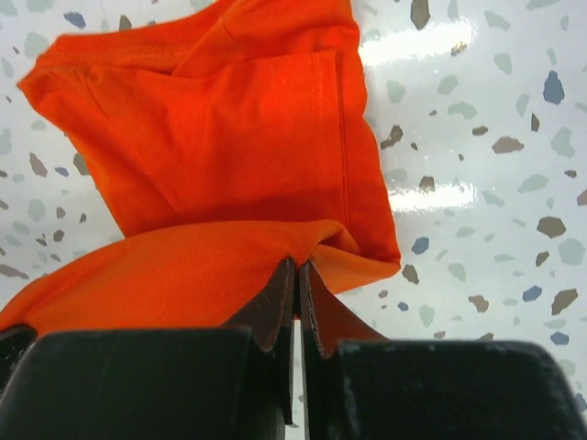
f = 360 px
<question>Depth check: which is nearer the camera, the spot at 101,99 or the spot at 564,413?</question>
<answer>The spot at 564,413.</answer>
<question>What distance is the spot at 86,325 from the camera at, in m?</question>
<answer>Approximately 0.203 m.</answer>
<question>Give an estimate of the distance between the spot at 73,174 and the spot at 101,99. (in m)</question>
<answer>Approximately 0.078 m.</answer>
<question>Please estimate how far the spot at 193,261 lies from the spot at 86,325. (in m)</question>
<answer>Approximately 0.088 m.</answer>
